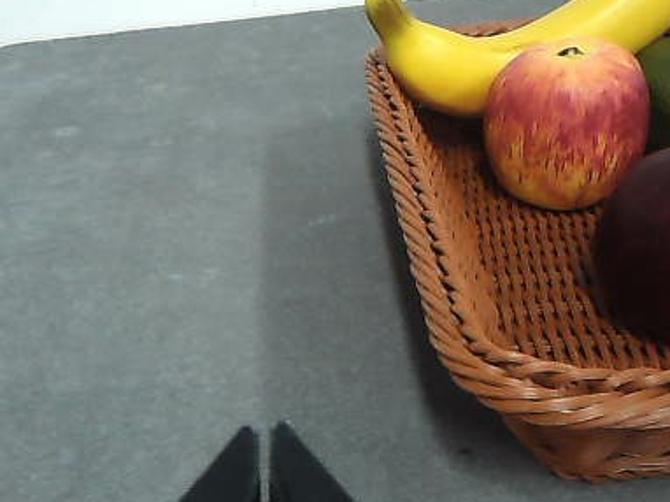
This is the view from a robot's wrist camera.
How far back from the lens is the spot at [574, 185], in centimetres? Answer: about 35.5 cm
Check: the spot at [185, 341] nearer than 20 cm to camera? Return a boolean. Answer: false
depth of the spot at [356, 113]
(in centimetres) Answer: about 51.0 cm
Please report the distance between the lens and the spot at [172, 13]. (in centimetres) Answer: about 69.4 cm
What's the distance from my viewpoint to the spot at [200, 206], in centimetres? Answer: about 42.4 cm
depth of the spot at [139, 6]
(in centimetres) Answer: about 68.8 cm
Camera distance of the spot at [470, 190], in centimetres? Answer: about 39.4 cm
